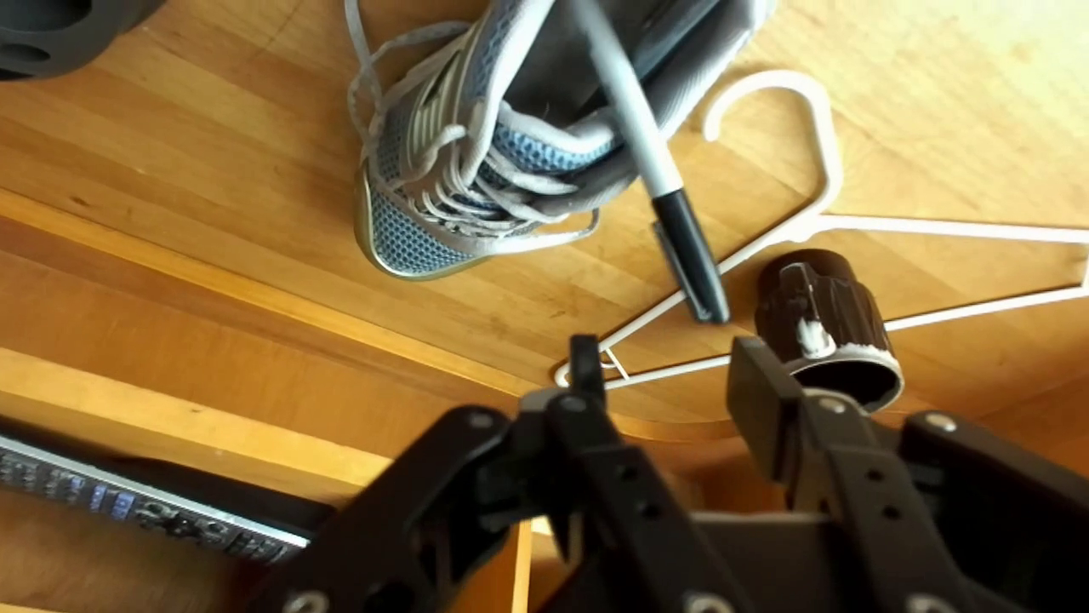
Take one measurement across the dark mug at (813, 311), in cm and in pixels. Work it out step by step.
Physical size: about 10.7 cm
Opposite edges: (773, 259), (885, 406)
Apparent size = sqrt((885 - 773)^2 + (406 - 259)^2) = 185 px
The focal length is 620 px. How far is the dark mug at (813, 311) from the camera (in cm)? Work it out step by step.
Depth = focal length * physical size / apparent size = 620 * 10.7 / 185 = 35.9 cm
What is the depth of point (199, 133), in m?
0.348
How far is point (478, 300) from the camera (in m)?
0.448
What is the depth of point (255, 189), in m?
0.378
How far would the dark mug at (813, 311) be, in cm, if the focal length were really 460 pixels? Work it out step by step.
Depth = focal length * physical size / apparent size = 460 * 10.7 / 185 = 26.6 cm
